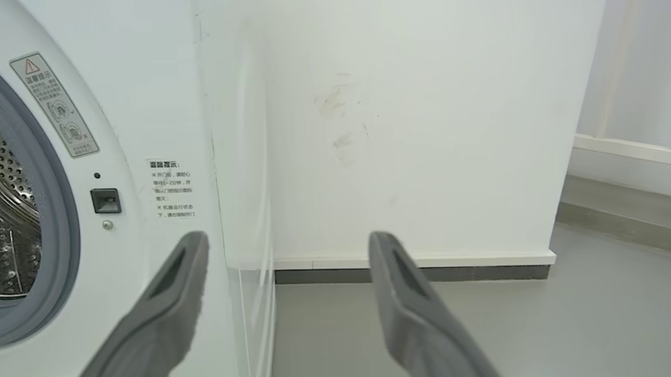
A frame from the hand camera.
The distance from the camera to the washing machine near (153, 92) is 11.1 in.
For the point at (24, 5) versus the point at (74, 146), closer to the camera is the point at (24, 5).
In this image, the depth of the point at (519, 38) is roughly 35.3 in.
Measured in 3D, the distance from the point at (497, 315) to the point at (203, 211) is 33.2 in.
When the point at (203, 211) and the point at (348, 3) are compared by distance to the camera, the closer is the point at (203, 211).
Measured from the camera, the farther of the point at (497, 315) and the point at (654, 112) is the point at (654, 112).
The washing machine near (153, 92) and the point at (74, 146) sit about 3.7 in from each other.
